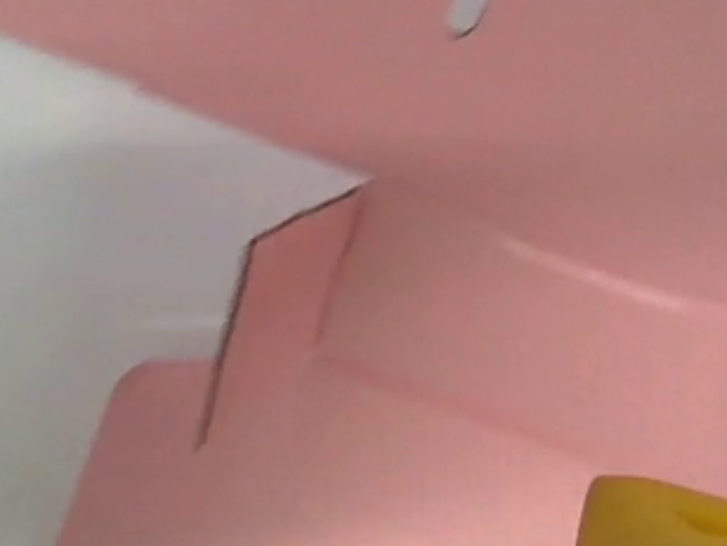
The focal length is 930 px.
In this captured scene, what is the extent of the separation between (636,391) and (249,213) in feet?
0.302

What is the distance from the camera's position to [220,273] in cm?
20.6

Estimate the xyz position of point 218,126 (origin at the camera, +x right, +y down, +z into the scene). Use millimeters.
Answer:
(-34, -34, 213)

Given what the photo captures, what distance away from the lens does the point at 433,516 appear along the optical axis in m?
0.200

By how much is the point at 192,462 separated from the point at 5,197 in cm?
7.1

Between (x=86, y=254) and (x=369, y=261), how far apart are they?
6.3 cm

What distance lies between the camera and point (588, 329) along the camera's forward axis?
0.681 ft

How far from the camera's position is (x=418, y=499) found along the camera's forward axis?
200mm

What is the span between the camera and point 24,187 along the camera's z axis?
0.201 m

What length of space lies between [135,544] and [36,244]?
0.067 meters

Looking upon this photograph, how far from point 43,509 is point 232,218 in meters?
0.073

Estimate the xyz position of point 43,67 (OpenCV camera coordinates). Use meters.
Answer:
(-0.075, -0.048, 0.208)

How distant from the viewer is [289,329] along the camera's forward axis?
0.635ft

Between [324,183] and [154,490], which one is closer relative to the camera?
[154,490]

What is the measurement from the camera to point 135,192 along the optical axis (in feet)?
0.676

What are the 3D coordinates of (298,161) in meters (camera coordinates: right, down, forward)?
(-0.015, -0.026, 0.216)

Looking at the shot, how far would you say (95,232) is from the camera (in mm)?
202

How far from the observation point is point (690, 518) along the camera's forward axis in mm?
87

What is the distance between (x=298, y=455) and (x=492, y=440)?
0.137 feet
